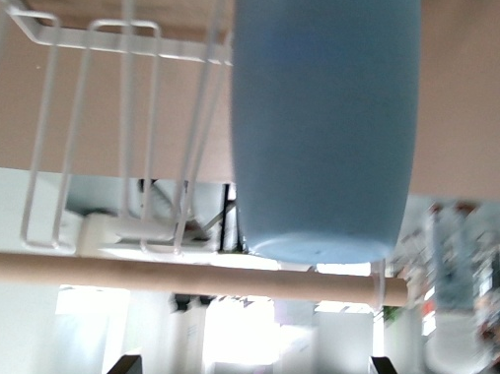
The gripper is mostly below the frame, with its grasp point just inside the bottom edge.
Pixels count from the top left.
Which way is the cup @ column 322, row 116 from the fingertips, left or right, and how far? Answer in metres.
right by 0.02 metres

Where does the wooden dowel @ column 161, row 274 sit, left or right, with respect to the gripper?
left

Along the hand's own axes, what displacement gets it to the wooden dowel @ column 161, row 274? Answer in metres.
left by 0.04 metres; up by 0.04 metres; forward by 0.01 metres

